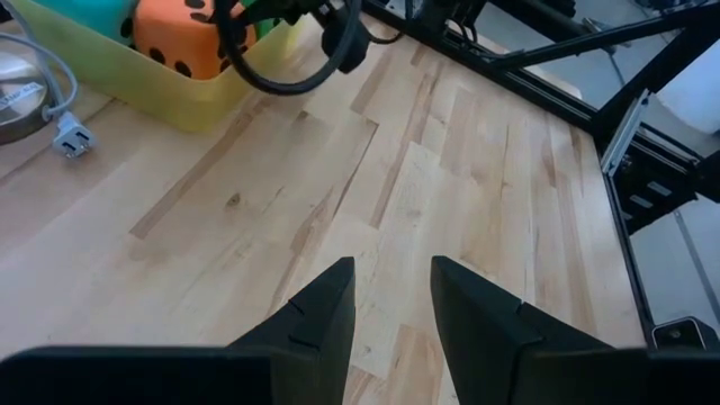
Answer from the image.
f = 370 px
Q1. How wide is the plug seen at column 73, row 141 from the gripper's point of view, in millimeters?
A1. 29 millimeters

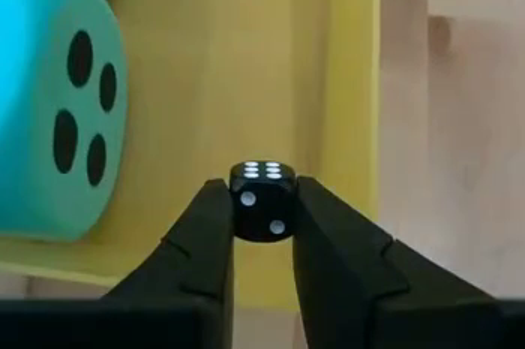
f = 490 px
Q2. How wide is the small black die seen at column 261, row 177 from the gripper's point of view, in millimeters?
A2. 12 millimeters

